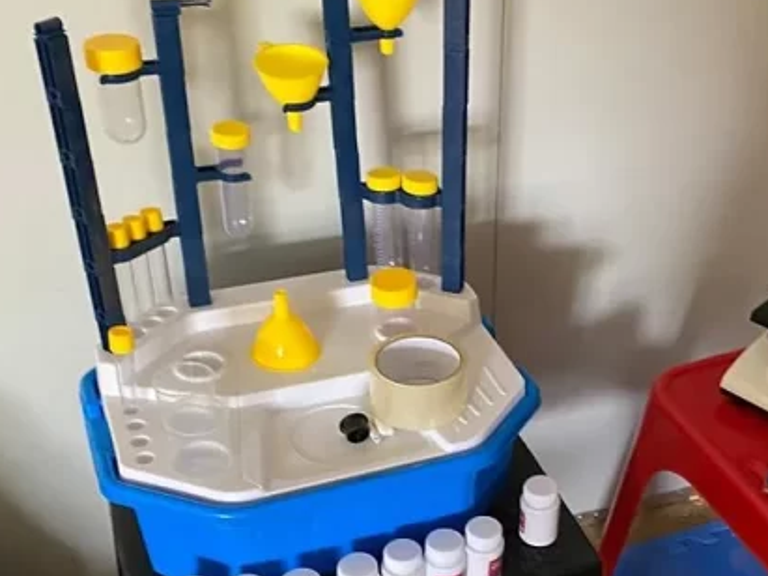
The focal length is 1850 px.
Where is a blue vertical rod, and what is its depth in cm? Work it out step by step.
Position in the image: (79, 171)
Endpoints: (45, 21), (105, 346)
Apparent size = √((105 − 45)² + (346 − 21)²) = 330 px
Actual size ≈ 30.5 cm
Distance = focal length × actual size / apparent size = 1850 × 30.5 / 330 = 171.0 cm
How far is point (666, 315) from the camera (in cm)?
239.1
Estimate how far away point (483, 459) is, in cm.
179.6
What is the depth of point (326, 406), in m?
1.843
